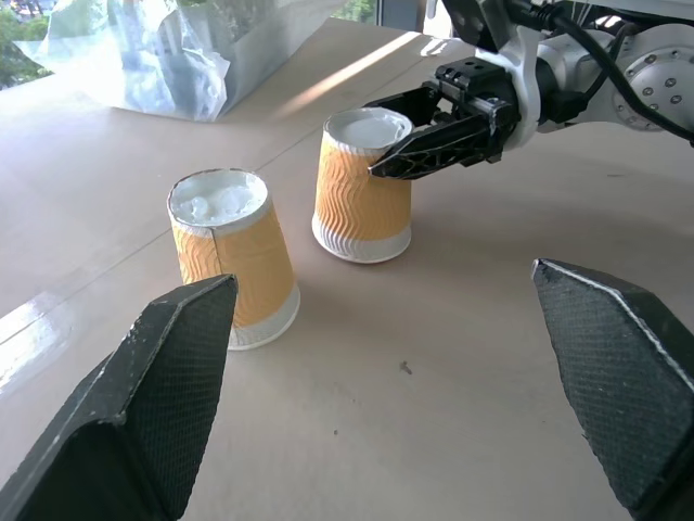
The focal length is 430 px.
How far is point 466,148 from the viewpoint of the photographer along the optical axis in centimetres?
26.0

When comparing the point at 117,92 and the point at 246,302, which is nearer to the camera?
the point at 246,302

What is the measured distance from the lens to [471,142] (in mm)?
258

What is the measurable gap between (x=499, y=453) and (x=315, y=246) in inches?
7.29

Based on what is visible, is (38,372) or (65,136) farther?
(65,136)

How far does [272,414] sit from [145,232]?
0.647 ft

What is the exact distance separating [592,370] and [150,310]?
0.266 ft

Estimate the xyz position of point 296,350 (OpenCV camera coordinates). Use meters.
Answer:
(-0.030, 0.052, 0.253)

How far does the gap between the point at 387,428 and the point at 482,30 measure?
240 mm

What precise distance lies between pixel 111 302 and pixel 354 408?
178 millimetres

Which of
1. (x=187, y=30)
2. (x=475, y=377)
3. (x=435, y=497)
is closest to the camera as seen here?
(x=435, y=497)

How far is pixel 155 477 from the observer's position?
0.209ft

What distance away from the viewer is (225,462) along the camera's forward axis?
0.671ft

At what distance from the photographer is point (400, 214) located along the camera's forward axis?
11.52 inches

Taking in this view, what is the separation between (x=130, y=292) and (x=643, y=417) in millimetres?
296

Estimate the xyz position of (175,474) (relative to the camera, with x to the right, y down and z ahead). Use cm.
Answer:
(-2.8, 3.5, 6.9)

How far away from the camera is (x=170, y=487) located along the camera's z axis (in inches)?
2.64

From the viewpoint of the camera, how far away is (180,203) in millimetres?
224

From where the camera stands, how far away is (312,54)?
2.109ft

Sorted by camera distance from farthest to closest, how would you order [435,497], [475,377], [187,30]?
[187,30], [475,377], [435,497]

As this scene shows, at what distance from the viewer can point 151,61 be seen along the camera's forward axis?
44.7cm

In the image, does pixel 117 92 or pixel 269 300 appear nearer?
pixel 269 300

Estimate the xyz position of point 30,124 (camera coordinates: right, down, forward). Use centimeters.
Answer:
(-36.8, -16.0, 49.0)
